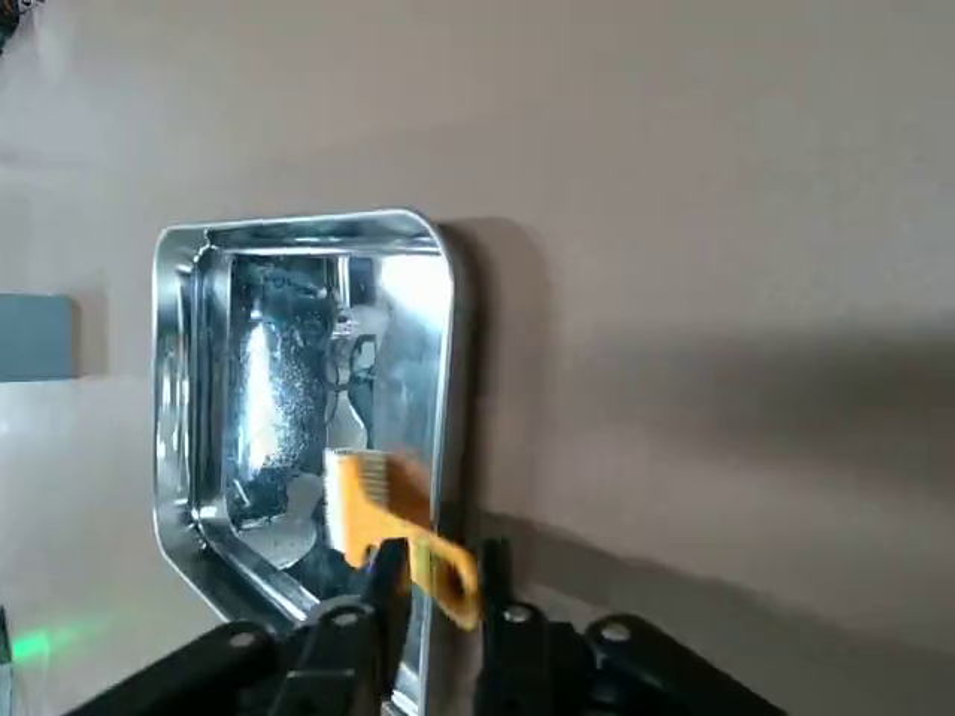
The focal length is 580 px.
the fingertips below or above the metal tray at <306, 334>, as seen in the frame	Below.
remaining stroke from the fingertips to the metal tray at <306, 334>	12.5 cm.
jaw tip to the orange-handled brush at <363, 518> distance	5.2 cm.
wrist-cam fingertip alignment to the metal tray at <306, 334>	Left 7.4 cm, then up 5.3 cm.
